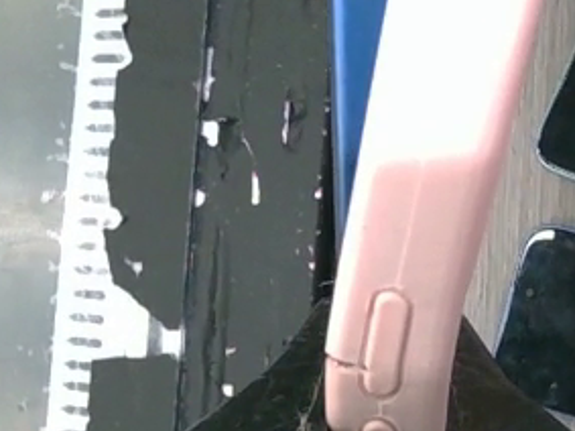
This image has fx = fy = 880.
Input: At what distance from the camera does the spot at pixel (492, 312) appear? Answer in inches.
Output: About 13.7 inches.
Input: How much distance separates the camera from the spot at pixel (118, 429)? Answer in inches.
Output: Its depth is about 16.2 inches.
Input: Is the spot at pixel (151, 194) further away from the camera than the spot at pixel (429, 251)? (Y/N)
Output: Y
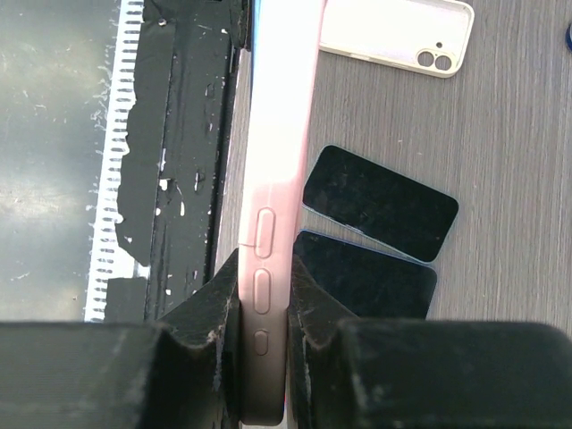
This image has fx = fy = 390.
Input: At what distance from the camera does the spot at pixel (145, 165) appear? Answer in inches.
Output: About 16.2 inches.
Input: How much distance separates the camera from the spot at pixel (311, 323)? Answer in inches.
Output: Its depth is about 3.1 inches.
